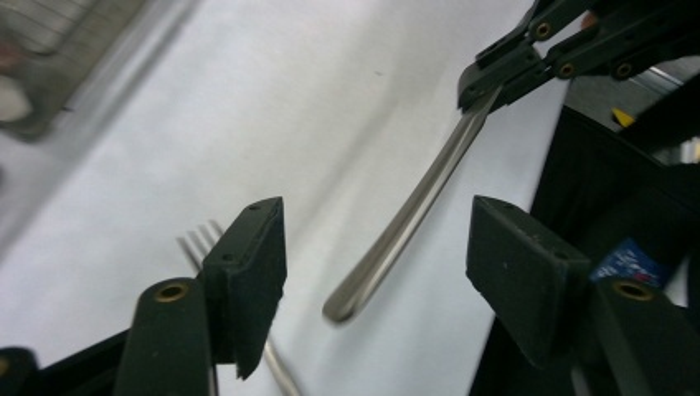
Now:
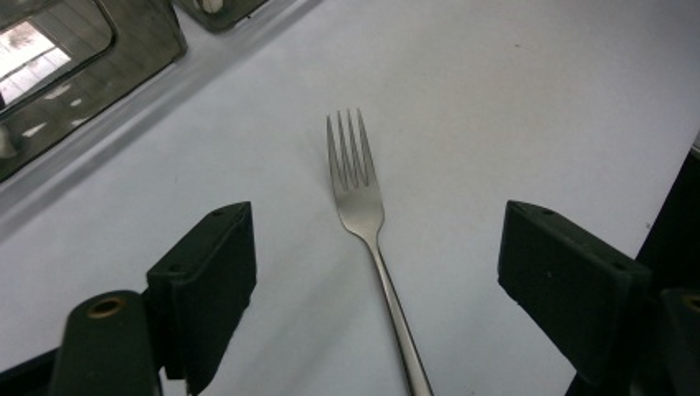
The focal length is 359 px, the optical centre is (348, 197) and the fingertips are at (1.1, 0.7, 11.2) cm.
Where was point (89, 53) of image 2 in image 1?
out of view
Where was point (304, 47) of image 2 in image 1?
[146, 133]
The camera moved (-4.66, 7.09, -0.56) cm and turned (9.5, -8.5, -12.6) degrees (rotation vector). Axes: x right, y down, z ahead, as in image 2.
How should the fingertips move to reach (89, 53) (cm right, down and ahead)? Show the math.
Match in image 1: out of view, so can't triangulate
Depth by eye ~ 16.0 cm
Right of the camera ~ -11.7 cm
Down from the camera ~ -6.5 cm
From the fingertips = (right, down, depth) - fingertips = (-11.7, -6.5, 16.0) - (1.1, 0.7, 11.2) = (-12.8, -7.2, 4.8) cm
Between the fingers? no
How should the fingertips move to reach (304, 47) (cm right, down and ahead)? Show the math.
Match in image 1: (146, 133)
Lens distortion: small
Without the rotation = (146, 133) rotated by (-9.5, 8.5, 12.6) degrees = (225, 162)
Shift in y = 162 - 47 = 115 px
Pixels from centre = 162 - 197 = -35 px
Depth = (focal length * move down - pixels from centre * move ahead) / shift = (359 * 7.09 - (-35) * (-0.56)) / 115 = (2545.31 - 19.6) / 115 = 2525.71 / 115 = 22.0 cm
Right of the camera = (x - centre x) * depth / focal length = (304 - 348) * 22.0 / 359 = -2.7 cm
Down from the camera = (y - centre y) * depth / focal length = (47 - 197) * 22.0 / 359 = -9.2 cm
From the fingertips = (right, down, depth) - fingertips = (-2.7, -9.2, 22.0) - (1.1, 0.7, 11.2) = (-3.8, -9.9, 10.8) cm
Between the fingers? no
